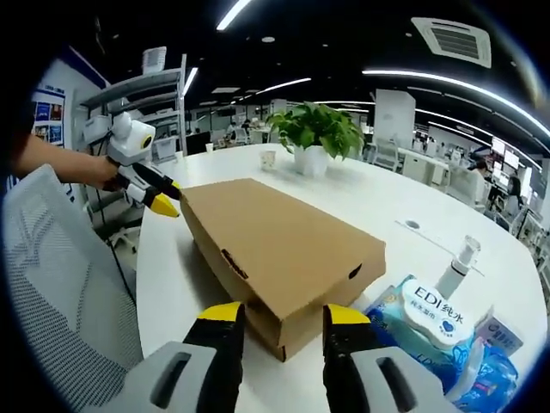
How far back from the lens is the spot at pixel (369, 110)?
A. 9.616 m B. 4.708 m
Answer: B
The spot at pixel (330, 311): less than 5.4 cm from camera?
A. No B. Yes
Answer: A
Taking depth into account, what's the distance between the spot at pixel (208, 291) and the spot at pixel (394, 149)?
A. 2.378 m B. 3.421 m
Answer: B
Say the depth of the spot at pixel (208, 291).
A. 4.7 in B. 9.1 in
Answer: B
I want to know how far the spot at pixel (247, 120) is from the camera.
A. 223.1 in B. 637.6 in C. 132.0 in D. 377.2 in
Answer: A
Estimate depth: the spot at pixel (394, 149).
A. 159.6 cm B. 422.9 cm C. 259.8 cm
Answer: C
